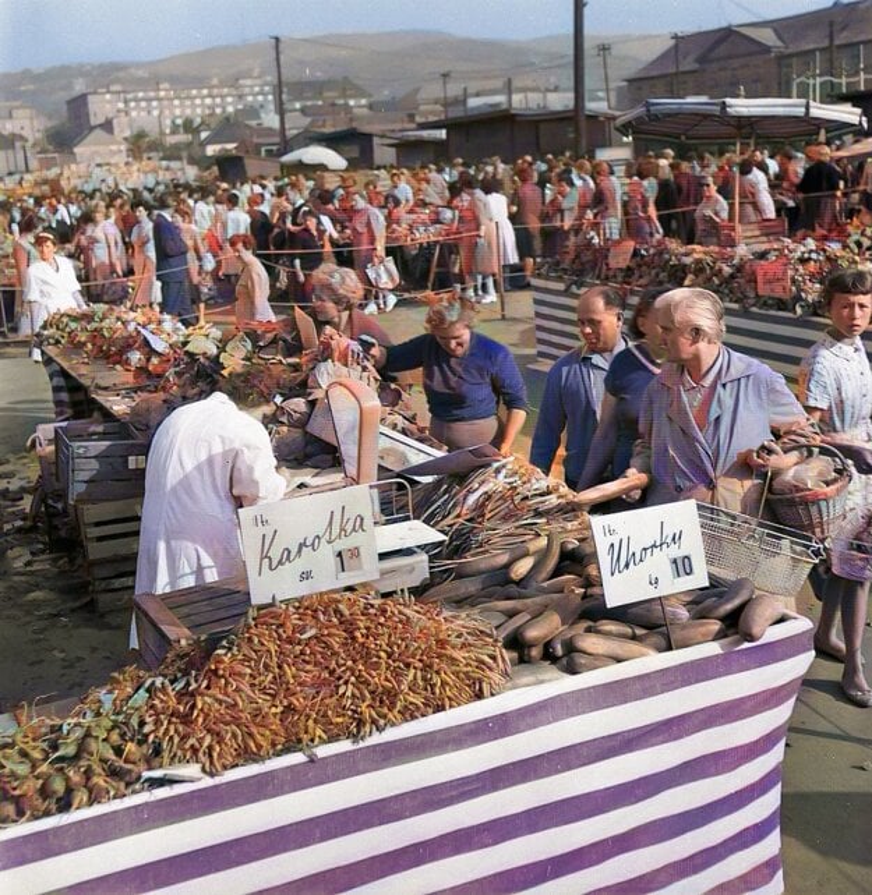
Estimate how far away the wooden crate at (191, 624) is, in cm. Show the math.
Edge pixels: (135, 626), (250, 607)
True span ≈ 31.8 cm
Span in the image = √((250 - 135)² + (626 - 607)²) = 117 px
Focal length ≈ 1080 px
Depth = focal length × true span / span in the image = 1080 × 31.8 / 117 = 293.5 cm
